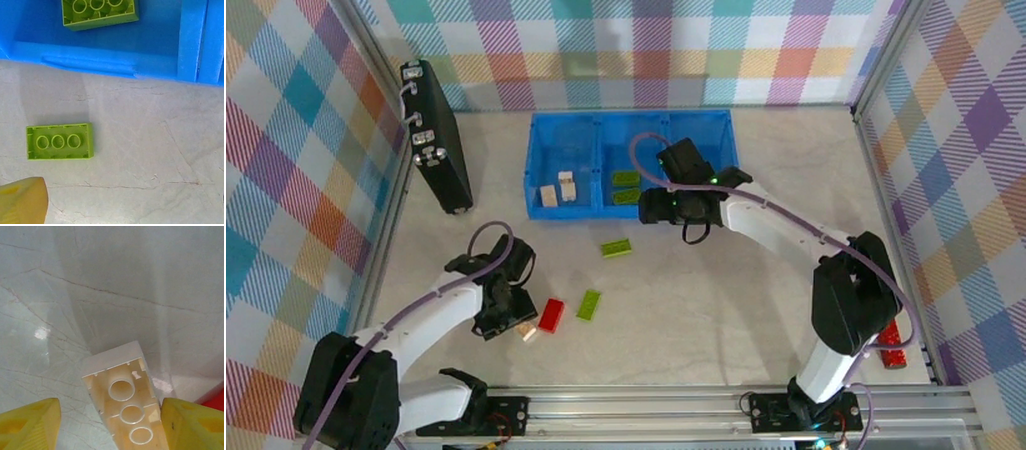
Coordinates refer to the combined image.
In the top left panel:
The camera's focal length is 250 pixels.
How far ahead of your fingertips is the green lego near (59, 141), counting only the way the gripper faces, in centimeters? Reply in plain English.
To be level with the green lego near (59, 141), the gripper must still advance 12.0 centimeters.
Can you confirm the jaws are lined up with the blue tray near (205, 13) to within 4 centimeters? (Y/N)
N
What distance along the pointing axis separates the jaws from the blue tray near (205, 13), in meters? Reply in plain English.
Measured along the approach axis, the fingertips are short of the blue tray near (205, 13) by 0.053 meters.
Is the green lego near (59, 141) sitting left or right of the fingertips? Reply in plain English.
To reach the green lego near (59, 141), the hand has to go left.
